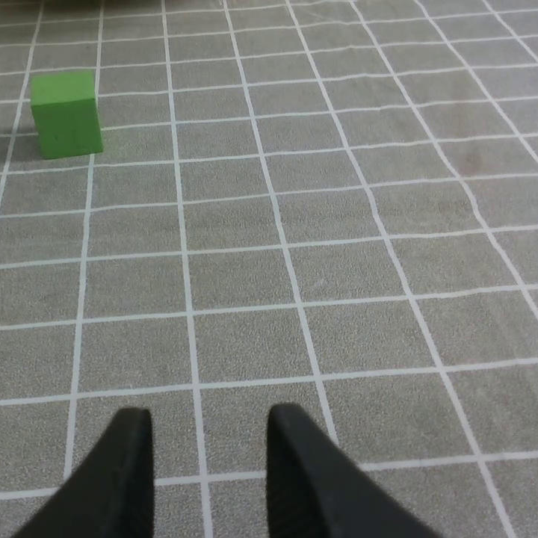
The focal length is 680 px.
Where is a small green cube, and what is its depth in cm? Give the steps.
Pixel: (66, 114)
Edge pixels: (60, 73), (71, 156)
Apparent size = sqrt((71 - 60)^2 + (156 - 73)^2) = 84 px
Physical size: about 4.4 cm
Depth = focal length * physical size / apparent size = 680 * 4.4 / 84 = 35.6 cm
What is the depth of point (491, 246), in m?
0.30
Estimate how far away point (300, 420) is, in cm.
10.8
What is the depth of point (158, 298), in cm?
29.5
